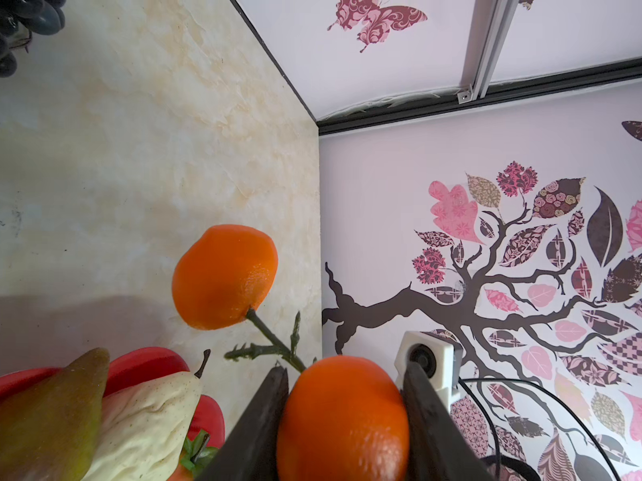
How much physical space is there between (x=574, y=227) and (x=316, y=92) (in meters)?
0.664

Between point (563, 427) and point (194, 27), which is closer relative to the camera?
point (194, 27)

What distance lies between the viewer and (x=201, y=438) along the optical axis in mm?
247

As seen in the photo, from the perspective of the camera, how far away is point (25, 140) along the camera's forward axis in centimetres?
18.8

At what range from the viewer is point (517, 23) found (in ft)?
1.548

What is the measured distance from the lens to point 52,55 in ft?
0.661

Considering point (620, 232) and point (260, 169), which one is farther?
point (620, 232)

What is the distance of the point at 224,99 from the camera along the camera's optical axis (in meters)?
0.376

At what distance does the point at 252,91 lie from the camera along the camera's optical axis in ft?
1.444

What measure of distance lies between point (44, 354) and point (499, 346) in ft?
2.365

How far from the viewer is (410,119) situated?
0.713 m

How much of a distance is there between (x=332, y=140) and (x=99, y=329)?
709mm

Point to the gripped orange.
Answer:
(344, 421)

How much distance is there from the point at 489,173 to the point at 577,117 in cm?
21.8

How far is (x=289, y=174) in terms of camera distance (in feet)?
1.833

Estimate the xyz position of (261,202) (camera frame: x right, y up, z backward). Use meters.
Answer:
(-0.097, 0.060, -0.456)

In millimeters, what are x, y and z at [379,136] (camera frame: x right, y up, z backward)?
(170, 281, -752)

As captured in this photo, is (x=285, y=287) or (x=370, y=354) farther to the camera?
(x=370, y=354)
